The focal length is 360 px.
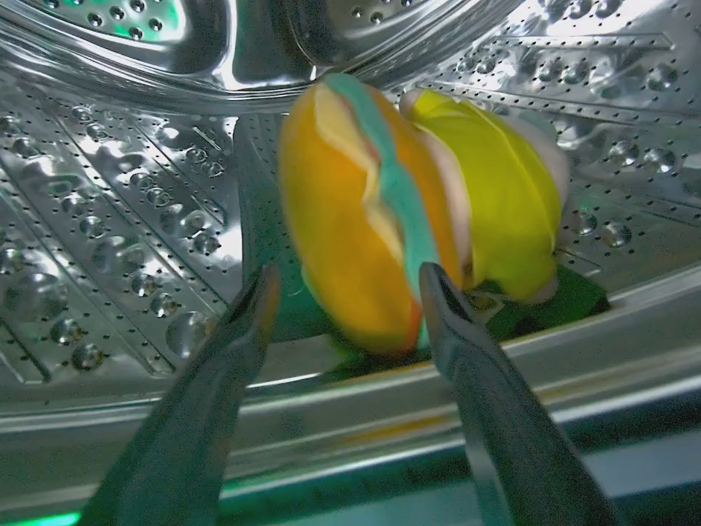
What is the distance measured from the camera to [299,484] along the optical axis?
0.280ft

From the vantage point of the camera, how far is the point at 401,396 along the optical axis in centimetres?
10.0

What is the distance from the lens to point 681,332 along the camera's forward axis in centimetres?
8.7

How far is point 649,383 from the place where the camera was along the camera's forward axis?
80 mm

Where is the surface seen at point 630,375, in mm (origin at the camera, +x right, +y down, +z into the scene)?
(67, 27, 84)

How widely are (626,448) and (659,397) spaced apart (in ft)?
0.045

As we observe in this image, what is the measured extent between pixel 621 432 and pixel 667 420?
0.010m

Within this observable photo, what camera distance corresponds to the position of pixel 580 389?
0.281ft

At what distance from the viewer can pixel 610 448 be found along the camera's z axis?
8.0cm

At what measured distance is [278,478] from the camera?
8.6 centimetres

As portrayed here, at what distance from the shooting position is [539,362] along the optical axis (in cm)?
9.7

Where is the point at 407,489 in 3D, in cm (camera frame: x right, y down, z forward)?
(1.3, 5.4, 8.5)

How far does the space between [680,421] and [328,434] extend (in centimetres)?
8.2

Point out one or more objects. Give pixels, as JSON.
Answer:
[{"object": "drum", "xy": [39, 219]}]

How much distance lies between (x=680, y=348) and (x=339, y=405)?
0.088 meters
